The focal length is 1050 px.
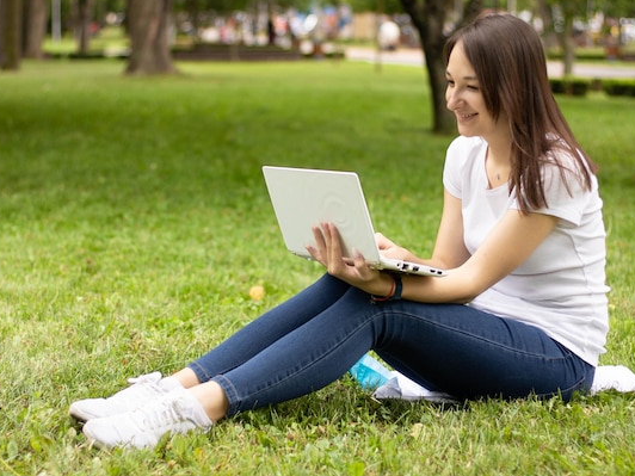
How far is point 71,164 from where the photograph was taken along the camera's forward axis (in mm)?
9905

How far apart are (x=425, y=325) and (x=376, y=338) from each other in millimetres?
158

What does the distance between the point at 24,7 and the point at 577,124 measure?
96.4 ft

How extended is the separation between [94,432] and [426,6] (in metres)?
10.6

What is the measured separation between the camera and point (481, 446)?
3137 mm

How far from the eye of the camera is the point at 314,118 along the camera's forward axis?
51.2 feet

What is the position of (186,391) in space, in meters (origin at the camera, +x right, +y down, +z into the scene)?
(-0.39, 0.47, 3.16)

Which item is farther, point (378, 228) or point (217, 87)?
point (217, 87)

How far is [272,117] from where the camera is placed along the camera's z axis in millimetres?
15670

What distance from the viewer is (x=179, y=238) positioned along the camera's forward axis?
266 inches

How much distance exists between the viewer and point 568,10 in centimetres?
2135

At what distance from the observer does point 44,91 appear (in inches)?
784

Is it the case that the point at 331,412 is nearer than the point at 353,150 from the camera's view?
Yes

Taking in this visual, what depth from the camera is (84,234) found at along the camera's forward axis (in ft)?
22.0

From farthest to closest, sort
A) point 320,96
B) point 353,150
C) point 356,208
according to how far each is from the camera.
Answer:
point 320,96
point 353,150
point 356,208

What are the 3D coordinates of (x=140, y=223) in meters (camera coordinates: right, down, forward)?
(-1.21, -0.10, 7.16)

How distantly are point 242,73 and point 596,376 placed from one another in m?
28.7

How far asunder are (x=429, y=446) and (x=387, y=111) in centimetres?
1439

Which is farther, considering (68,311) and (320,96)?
(320,96)

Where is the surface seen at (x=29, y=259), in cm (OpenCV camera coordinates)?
(-163, 12, 592)

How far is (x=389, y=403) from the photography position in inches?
142

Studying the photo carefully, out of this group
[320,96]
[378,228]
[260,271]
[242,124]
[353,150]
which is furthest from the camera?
[320,96]

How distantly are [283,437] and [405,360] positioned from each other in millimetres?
459
